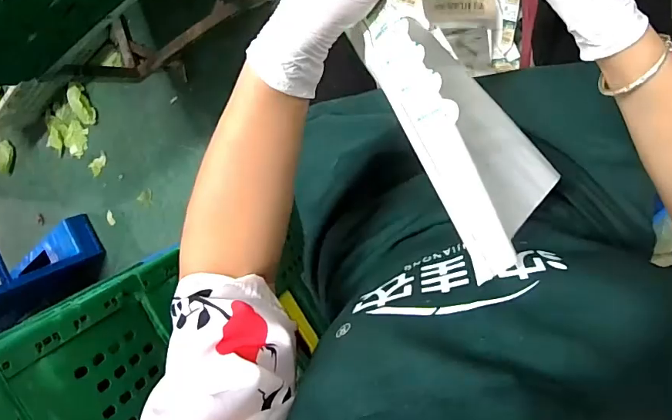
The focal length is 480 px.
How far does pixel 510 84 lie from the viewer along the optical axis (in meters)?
0.467

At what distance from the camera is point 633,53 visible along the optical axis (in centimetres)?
24.0

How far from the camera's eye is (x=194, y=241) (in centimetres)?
35.8

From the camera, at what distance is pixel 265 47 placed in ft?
0.945

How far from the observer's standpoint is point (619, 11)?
0.225 m

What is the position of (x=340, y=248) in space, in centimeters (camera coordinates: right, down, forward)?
(0.5, 4.5, 54.6)

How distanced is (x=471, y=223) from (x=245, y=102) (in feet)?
0.541

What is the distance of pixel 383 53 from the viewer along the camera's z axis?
277 mm

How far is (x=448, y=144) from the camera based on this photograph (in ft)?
0.837

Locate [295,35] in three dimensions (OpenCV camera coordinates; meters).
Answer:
(-0.026, -0.104, 0.274)

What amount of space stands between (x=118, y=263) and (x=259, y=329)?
1371mm

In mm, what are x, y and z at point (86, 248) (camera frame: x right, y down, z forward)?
(-834, 158, 1430)

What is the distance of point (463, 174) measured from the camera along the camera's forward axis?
0.253 metres

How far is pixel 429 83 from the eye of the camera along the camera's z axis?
26.2 centimetres
